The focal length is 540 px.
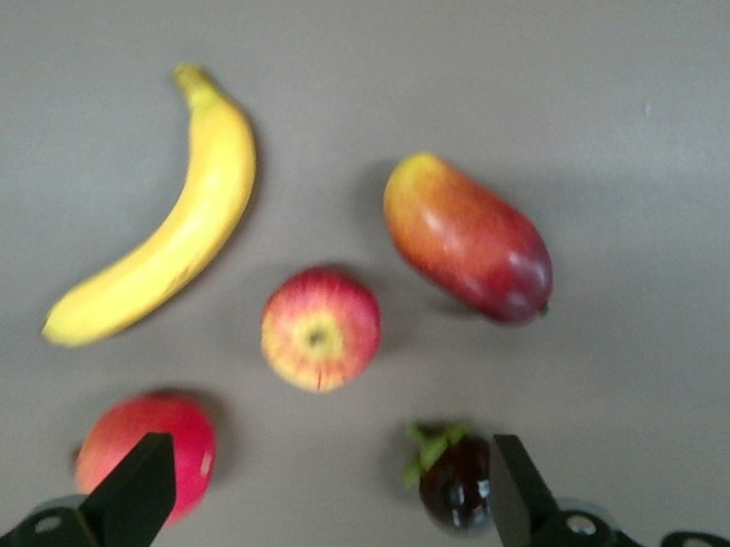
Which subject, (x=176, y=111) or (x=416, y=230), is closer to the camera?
(x=416, y=230)

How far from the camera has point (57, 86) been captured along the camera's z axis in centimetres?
33.8

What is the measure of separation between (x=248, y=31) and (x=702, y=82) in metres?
0.294

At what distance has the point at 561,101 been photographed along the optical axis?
343mm

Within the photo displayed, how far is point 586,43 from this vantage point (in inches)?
13.28

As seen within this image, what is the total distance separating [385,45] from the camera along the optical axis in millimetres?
336

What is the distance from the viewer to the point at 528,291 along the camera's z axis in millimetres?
309

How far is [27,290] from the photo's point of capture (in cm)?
35.7

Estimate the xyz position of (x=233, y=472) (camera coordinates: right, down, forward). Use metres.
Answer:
(-0.092, 0.140, 0.379)

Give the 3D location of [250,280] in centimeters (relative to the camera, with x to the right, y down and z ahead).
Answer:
(-7.7, 0.5, 35.9)

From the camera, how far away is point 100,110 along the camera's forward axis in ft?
1.117

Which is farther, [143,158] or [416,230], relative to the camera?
[143,158]

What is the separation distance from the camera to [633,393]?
373mm

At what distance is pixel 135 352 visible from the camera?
0.365m

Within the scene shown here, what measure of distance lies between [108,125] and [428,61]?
210 millimetres

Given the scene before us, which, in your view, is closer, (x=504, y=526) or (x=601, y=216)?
(x=504, y=526)

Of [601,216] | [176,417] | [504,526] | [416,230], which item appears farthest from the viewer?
[601,216]

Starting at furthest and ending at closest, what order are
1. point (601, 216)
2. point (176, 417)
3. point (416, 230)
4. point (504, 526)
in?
point (601, 216), point (176, 417), point (416, 230), point (504, 526)

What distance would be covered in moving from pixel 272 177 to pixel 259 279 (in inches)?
2.65

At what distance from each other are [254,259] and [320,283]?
7.4cm

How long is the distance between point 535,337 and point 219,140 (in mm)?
241

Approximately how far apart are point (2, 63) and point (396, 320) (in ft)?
0.992

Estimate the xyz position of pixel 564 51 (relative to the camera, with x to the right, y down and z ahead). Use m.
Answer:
(0.128, -0.142, 0.338)
